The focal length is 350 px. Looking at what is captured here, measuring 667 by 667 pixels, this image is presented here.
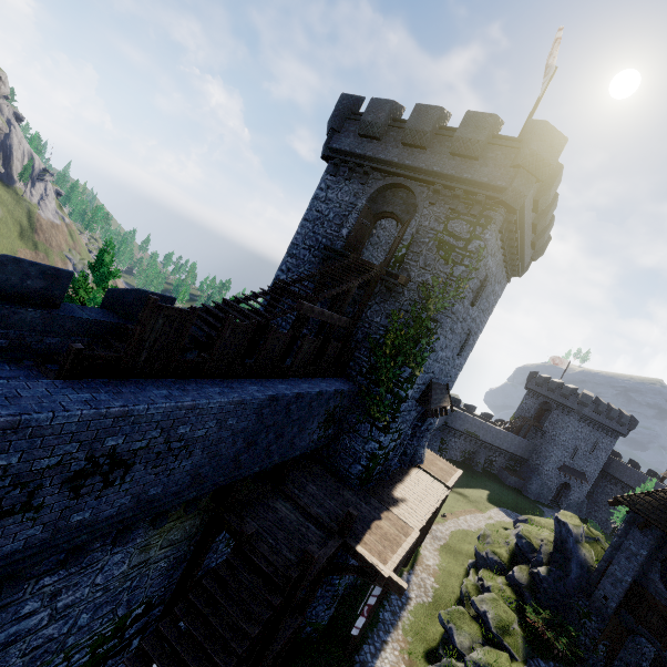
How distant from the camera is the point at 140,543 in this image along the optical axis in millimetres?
8896

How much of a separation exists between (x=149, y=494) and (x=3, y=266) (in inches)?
218

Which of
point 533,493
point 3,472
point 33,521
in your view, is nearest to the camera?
point 3,472

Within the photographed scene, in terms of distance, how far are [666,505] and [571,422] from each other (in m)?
38.3

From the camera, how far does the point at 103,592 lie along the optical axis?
858 cm

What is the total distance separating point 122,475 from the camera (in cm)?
666

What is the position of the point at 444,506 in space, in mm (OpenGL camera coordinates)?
(11227, -17345, -35432)

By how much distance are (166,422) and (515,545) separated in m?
24.6

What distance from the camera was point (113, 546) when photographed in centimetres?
813

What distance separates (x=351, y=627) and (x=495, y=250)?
61.6 feet

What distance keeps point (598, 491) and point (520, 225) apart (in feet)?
199

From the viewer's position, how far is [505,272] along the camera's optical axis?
2064 cm

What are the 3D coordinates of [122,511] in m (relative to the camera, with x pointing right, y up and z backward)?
(-4.14, -3.49, -7.09)

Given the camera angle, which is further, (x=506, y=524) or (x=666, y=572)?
(x=506, y=524)

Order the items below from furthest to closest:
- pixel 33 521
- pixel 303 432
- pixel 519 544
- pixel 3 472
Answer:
pixel 519 544 > pixel 303 432 > pixel 33 521 > pixel 3 472

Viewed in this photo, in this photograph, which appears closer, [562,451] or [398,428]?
[398,428]

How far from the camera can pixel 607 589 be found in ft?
57.5

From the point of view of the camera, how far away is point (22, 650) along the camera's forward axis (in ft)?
24.0

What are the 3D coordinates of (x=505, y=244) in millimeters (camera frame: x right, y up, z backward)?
(8437, 4366, -17095)

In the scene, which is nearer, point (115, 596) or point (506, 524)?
point (115, 596)

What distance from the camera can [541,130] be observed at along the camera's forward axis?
1354cm

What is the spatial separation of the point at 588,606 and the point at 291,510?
1738cm

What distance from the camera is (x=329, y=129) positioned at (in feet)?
62.5
